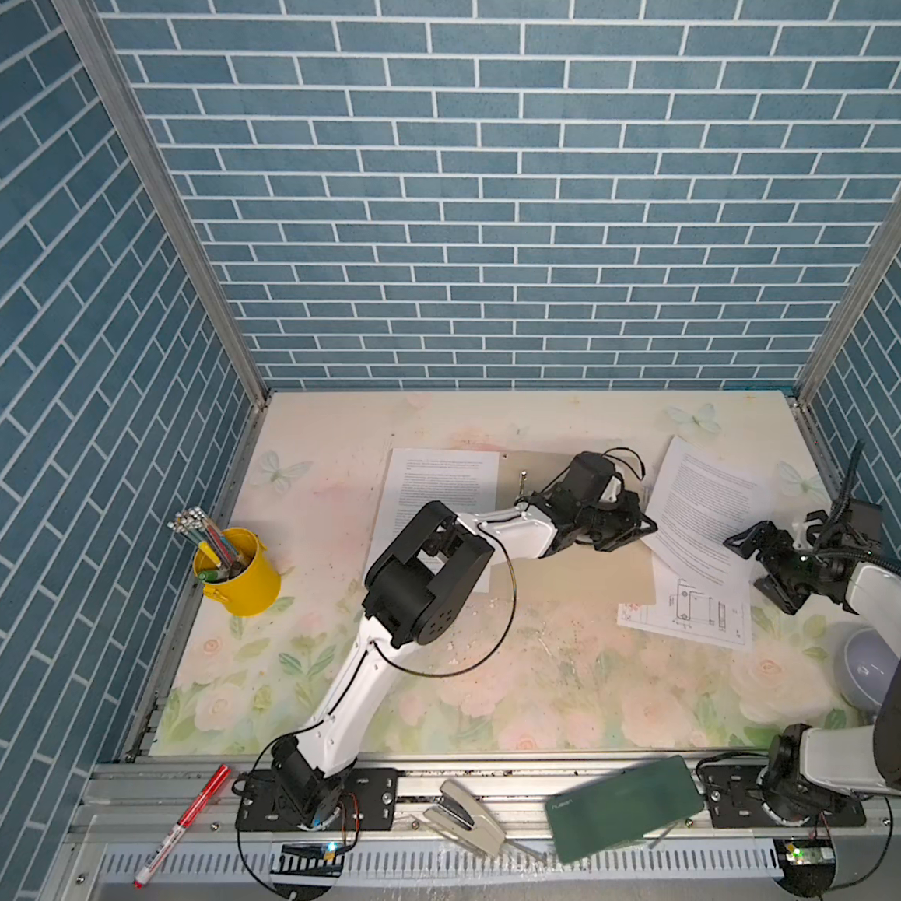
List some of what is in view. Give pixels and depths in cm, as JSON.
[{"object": "yellow pen cup", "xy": [234, 567], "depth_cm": 82.6}, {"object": "coloured pens bundle", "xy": [195, 522], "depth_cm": 82.8}]
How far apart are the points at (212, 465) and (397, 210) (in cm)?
59.9
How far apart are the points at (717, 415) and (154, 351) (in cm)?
106.2
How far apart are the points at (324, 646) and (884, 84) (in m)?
1.18
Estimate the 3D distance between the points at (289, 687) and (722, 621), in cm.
67.5
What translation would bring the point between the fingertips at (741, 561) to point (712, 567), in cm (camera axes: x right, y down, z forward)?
-2.6, 2.2, 5.7
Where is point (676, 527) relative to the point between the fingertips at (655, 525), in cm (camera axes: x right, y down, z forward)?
5.3, 1.3, 6.0
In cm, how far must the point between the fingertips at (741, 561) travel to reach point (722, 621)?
10.1
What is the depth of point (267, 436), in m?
1.17
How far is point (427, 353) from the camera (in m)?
1.21
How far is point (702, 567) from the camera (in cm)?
97.4
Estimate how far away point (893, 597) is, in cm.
56.6
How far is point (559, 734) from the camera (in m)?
0.81
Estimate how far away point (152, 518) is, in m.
0.90
